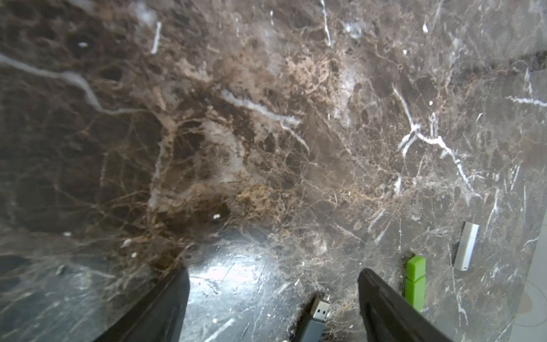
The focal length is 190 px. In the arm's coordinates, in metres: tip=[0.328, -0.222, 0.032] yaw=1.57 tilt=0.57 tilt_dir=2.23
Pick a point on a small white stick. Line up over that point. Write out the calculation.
Small white stick: pixel (467, 250)
Spot straight below the gripper: (255, 256)
Offset right in the picture ≈ 0.272 m
Offset up in the picture ≈ -0.059 m (as if seen from straight overhead; perspective puts the point's pixel above the landing spot)
Picture right, in the arm's axes = (cos(yaw), sin(yaw)) = (cos(1.57), sin(1.57)) = (0.001, 1.000)
Picture up, in the arm's axes = (-sin(yaw), cos(yaw)) = (-1.000, 0.001)
Move = offset right · picture right + offset up · picture up = 0.272 · (0.001, 1.000) + (-0.059) · (-1.000, 0.001) = (0.059, 0.272) m
New position = tip + move = (0.328, -0.222) + (0.059, 0.272) = (0.387, 0.050) m
Distance to move = √(0.059² + 0.272²) = 0.278 m
Lined up before moving (within 0.02 m)? 0.278 ≥ 0.02, so no
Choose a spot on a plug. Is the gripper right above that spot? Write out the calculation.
Plug: pixel (319, 309)
Spot straight below the gripper: (255, 256)
Offset right in the picture ≈ 0.048 m
Offset up in the picture ≈ -0.050 m
Picture right, in the arm's axes = (cos(yaw), sin(yaw)) = (cos(1.57), sin(1.57)) = (0.001, 1.000)
Picture up, in the arm's axes = (-sin(yaw), cos(yaw)) = (-1.000, 0.001)
Move = offset right · picture right + offset up · picture up = 0.048 · (0.001, 1.000) + (-0.050) · (-1.000, 0.001) = (0.050, 0.048) m
New position = tip + move = (0.328, -0.222) + (0.050, 0.048) = (0.378, -0.174) m
Distance to move = √(0.050² + 0.048²) = 0.069 m
Lined up (within 0.02 m)? 0.069 ≥ 0.02, so no
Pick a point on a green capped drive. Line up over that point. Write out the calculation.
Green capped drive: pixel (416, 281)
Spot straight below the gripper: (255, 256)
Offset right in the picture ≈ 0.163 m
Offset up in the picture ≈ -0.063 m
Picture right, in the arm's axes = (cos(yaw), sin(yaw)) = (cos(1.57), sin(1.57)) = (0.001, 1.000)
Picture up, in the arm's axes = (-sin(yaw), cos(yaw)) = (-1.000, 0.001)
Move = offset right · picture right + offset up · picture up = 0.163 · (0.001, 1.000) + (-0.063) · (-1.000, 0.001) = (0.063, 0.163) m
New position = tip + move = (0.328, -0.222) + (0.063, 0.163) = (0.391, -0.059) m
Distance to move = √(0.063² + 0.163²) = 0.175 m
Lined up before moving (within 0.02 m)? 0.175 ≥ 0.02, so no
